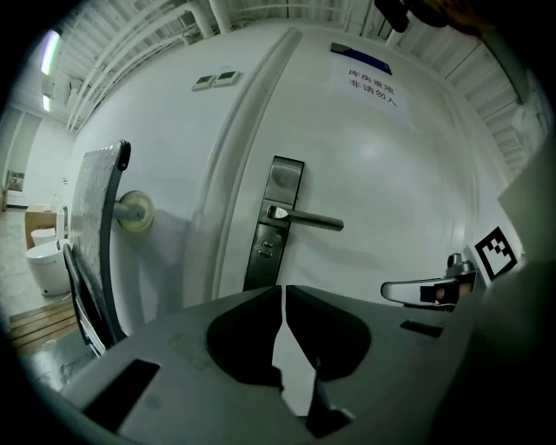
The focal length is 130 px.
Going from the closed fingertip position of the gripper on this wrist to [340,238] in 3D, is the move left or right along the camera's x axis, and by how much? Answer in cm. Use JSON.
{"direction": "right", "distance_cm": 12.5}

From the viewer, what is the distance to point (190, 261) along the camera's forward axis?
290mm

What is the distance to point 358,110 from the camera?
0.863ft

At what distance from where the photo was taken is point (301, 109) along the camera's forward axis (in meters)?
0.272

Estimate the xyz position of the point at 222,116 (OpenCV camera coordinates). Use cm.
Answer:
(-16.1, -29.6, 29.4)

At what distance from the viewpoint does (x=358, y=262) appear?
267mm

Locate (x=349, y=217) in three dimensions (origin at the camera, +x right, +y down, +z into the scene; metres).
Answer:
(0.153, -0.009, 0.268)

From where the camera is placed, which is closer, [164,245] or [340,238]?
[340,238]

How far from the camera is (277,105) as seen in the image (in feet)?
0.902

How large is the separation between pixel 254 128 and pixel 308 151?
0.146 m

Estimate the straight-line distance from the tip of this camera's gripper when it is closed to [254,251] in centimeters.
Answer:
16.7

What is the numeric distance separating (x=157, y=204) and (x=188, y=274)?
0.234 metres

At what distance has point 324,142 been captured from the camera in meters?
0.270

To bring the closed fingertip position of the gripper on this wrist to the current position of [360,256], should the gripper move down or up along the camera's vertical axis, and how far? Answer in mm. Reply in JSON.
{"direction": "down", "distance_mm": 26}

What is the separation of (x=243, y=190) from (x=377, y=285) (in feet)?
1.293

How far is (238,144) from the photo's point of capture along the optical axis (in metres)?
0.284

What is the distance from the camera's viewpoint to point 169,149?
312 mm

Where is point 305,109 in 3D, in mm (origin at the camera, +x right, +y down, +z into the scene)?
(65, -289, 271)

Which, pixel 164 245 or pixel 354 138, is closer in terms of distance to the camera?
pixel 354 138

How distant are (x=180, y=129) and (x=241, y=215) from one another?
377 mm

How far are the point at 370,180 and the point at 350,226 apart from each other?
4.79 inches

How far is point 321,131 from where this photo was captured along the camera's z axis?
27.0cm

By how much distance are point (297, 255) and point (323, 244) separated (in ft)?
0.200

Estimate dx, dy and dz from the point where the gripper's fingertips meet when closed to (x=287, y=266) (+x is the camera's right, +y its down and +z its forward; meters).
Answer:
(0.007, 0.043, 0.165)
